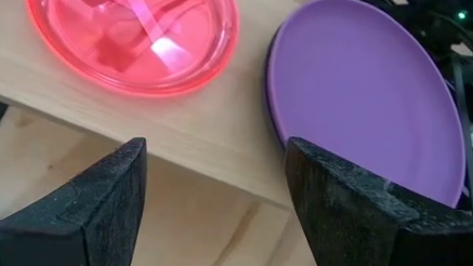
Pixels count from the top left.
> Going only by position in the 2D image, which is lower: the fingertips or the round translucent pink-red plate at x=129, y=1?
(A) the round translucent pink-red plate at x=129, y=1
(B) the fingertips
B
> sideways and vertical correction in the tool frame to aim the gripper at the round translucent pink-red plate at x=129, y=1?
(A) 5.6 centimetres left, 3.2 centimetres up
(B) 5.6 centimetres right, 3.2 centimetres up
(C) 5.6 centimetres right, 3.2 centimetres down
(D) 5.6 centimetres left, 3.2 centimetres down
A
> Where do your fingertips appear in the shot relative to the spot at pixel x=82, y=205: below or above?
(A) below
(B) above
B
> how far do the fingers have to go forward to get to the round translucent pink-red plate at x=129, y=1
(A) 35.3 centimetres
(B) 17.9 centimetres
B
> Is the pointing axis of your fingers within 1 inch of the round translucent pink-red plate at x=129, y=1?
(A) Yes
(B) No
B
